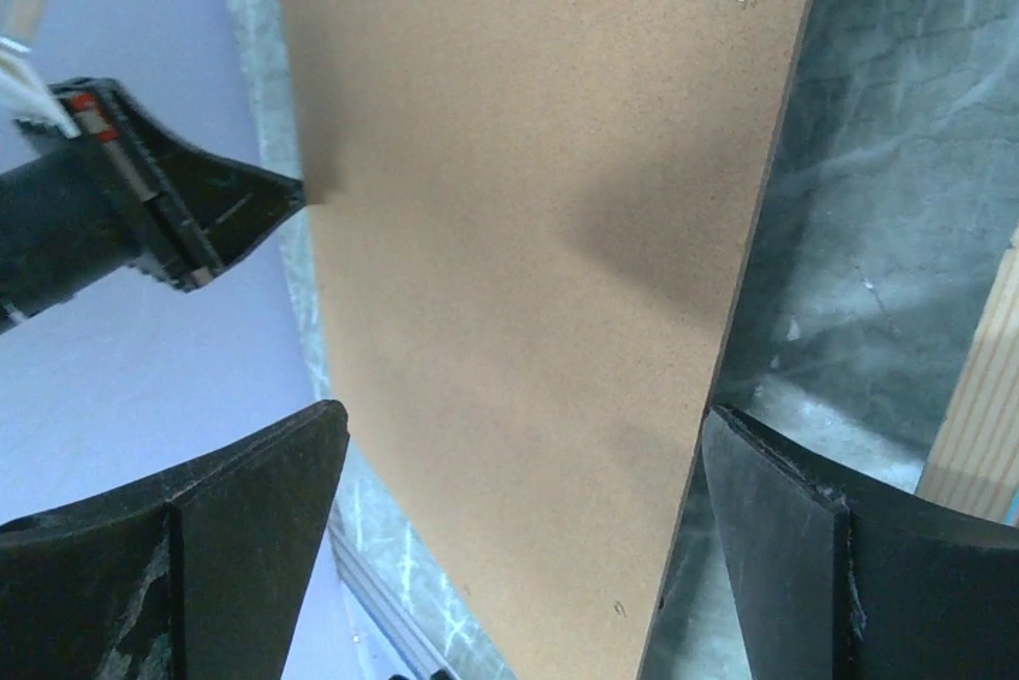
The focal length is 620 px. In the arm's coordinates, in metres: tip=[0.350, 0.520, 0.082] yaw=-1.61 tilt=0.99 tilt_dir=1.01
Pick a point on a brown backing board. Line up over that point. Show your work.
Brown backing board: at (538, 135)
Where the gripper would land: (660, 360)
Gap right in the picture ≈ -0.058 m
Gap up in the picture ≈ 0.056 m
Picture right, in the arm's axes = (cos(yaw), sin(yaw)) = (cos(-1.61), sin(-1.61)) = (-0.039, -0.999)
Picture up, in the arm's axes = (-sin(yaw), cos(yaw)) = (0.999, -0.039)
Move = gap right × picture right + gap up × picture up = -0.058 × (-0.039, -0.999) + 0.056 × (0.999, -0.039) = (0.058, 0.056) m
Goal = tip + move = (0.350, 0.520) + (0.058, 0.056) = (0.408, 0.576) m
Distance to move = √(0.058² + 0.056²) = 0.081 m
Lined up before moving (within 0.02 m)? 0.081 ≥ 0.02, so no
